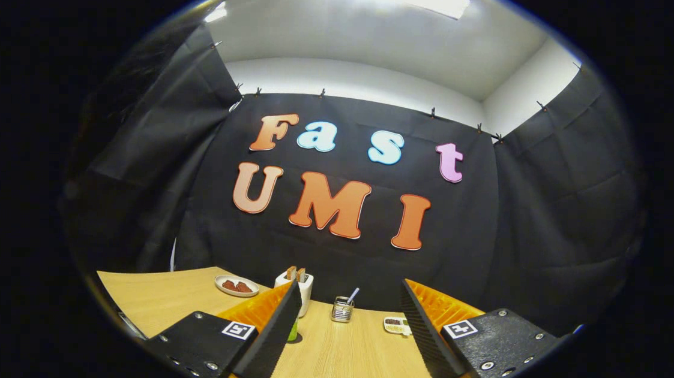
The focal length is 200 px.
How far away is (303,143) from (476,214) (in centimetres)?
103.2

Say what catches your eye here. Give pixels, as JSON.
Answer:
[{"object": "small clear cup", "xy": [341, 310]}, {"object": "table", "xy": [334, 362]}]

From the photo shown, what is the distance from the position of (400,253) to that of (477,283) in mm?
481

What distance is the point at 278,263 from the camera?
829 mm

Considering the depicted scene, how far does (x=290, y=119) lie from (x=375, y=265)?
1.07 m

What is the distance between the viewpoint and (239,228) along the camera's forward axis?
3.021ft

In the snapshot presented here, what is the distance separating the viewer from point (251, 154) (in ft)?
3.58

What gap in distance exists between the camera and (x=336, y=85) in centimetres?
174.9

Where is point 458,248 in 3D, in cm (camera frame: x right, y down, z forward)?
(57.6, 32.1, 76.9)

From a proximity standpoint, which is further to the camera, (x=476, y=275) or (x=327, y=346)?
(x=476, y=275)

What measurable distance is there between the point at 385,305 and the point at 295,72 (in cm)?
253.3

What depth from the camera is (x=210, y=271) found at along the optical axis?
730 mm

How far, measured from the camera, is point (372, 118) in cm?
110.6

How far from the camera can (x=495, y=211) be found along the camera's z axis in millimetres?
817

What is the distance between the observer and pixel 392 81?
182.8 centimetres

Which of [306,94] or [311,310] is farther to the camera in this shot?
[306,94]

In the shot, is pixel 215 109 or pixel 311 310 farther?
pixel 215 109

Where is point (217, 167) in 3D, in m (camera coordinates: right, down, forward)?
(-0.763, -0.171, 1.087)
